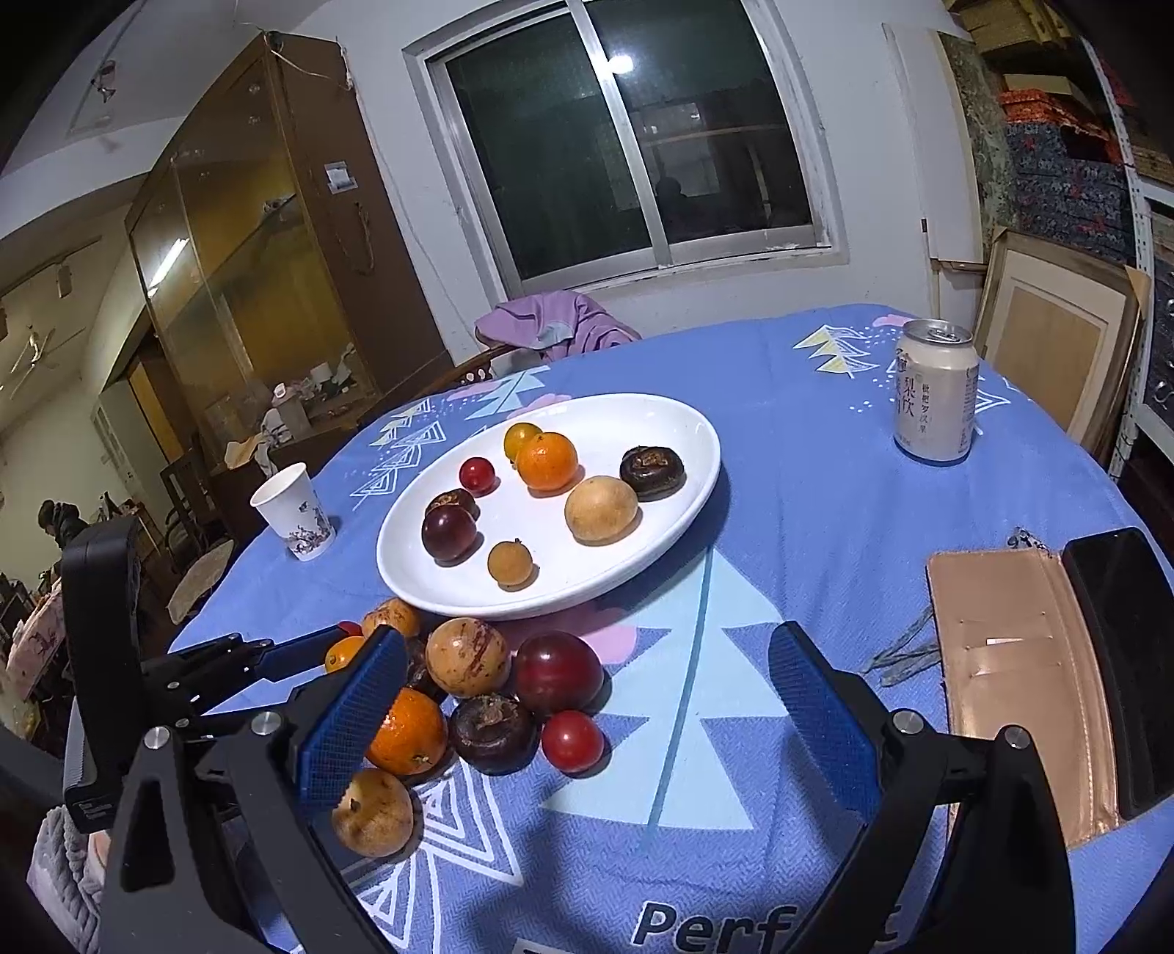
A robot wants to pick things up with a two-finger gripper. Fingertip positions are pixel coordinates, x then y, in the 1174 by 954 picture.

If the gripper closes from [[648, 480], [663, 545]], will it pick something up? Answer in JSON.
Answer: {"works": false, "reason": "slips"}

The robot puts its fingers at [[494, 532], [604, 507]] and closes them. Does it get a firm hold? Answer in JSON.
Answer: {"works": false, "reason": "finger_hits_object"}

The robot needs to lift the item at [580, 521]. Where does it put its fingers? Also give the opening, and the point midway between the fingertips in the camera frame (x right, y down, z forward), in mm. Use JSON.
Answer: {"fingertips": [[544, 535], [666, 509]], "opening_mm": 80, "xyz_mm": [9, 14, 286]}

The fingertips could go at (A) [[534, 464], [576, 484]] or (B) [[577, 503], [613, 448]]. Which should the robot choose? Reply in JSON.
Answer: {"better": "A", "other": "misses"}

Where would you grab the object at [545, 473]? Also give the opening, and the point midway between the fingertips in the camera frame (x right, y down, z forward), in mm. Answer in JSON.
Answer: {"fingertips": [[507, 487], [598, 460]], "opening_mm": 75, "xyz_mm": [-30, -21, 353]}

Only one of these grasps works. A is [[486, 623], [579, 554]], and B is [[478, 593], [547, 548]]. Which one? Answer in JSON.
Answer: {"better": "B", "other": "slips"}

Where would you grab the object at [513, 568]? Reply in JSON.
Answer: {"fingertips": [[481, 594], [551, 556]]}

